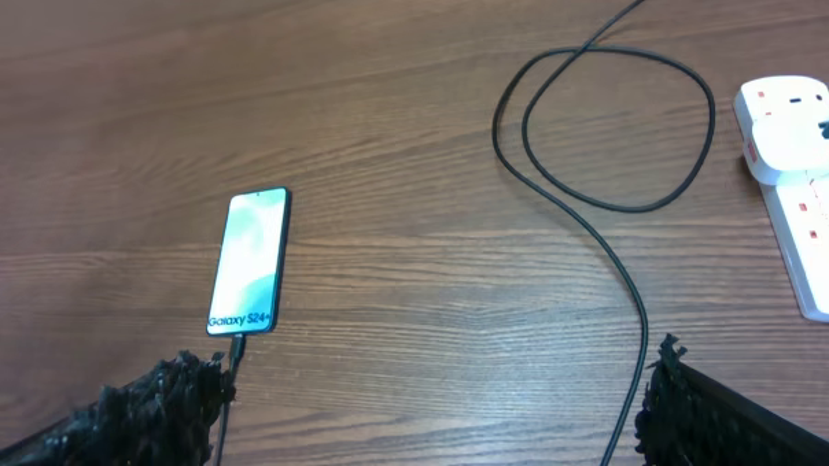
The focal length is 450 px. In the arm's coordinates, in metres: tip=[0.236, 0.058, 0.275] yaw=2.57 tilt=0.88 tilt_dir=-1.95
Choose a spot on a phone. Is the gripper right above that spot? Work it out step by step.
Phone: at (242, 314)
Where the gripper would land: (521, 409)
Gap right in the picture ≈ -0.264 m
Gap up in the picture ≈ 0.086 m
Picture right, in the arm's axes = (cos(yaw), sin(yaw)) = (cos(2.57), sin(2.57)) = (-0.841, 0.541)
Picture up, in the arm's axes = (-sin(yaw), cos(yaw)) = (-0.541, -0.841)
Move = gap right × picture right + gap up × picture up = -0.264 × (-0.841, 0.541) + 0.086 × (-0.541, -0.841) = (0.175, -0.215) m
Target = tip + move = (0.236, 0.058) + (0.175, -0.215) = (0.411, -0.157) m
Distance to move = √(0.175² + (-0.215)²) = 0.277 m
Lined up (within 0.02 m)? 0.277 ≥ 0.02, so no
